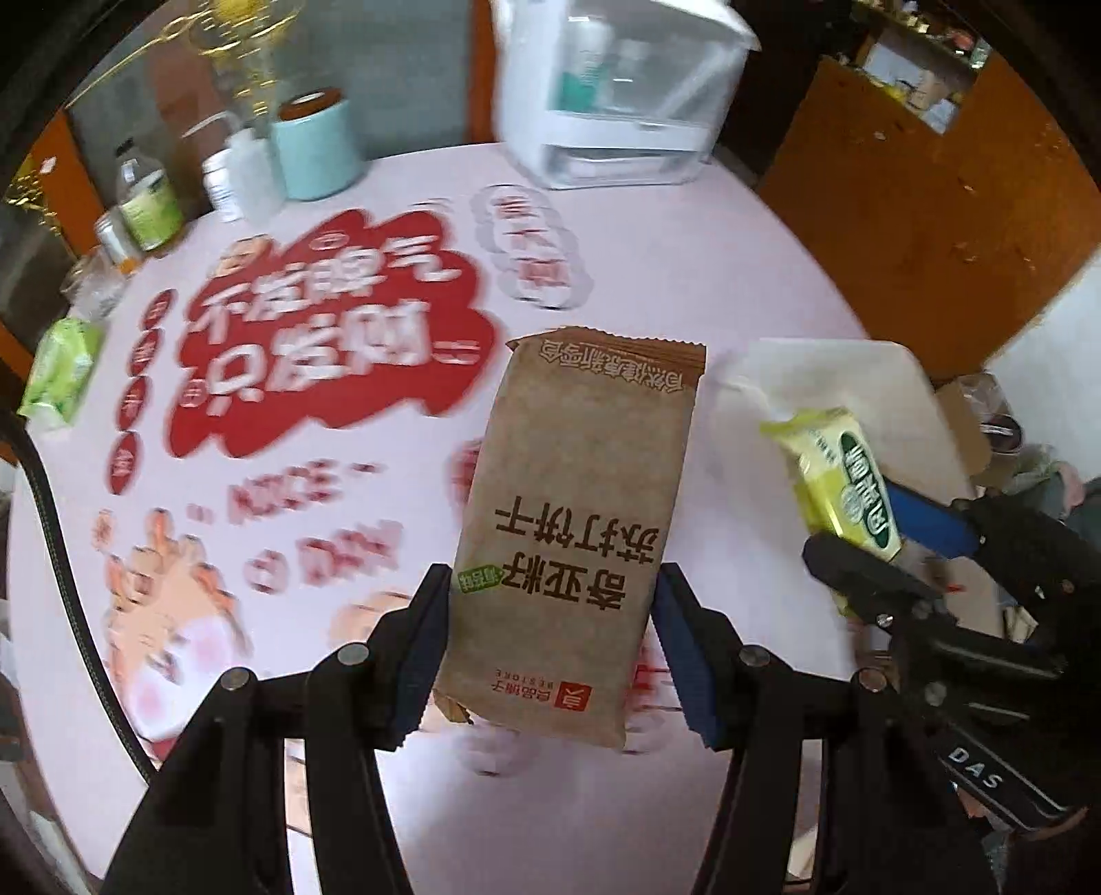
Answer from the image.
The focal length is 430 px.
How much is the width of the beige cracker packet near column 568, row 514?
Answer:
roughly 2.3 inches
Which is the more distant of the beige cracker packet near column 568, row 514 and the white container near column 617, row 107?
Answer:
the white container
